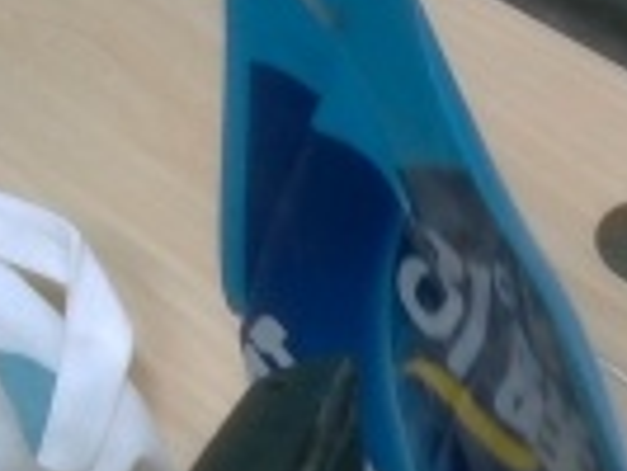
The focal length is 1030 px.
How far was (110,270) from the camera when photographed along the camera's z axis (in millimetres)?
432

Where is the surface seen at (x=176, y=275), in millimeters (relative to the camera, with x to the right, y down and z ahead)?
(-52, 17, 427)

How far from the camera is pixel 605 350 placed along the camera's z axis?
38.8cm

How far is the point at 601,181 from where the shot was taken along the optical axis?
17.55 inches

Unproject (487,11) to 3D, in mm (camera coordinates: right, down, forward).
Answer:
(89, -112, 522)

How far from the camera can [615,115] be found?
0.471 meters

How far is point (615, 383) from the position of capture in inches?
14.88

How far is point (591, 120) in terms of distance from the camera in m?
0.470

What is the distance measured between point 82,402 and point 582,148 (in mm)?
241

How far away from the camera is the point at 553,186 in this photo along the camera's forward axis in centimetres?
44.5

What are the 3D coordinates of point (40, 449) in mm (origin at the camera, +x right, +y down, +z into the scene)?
(-88, 71, 352)

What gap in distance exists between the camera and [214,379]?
0.393m

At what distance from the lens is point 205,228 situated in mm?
443
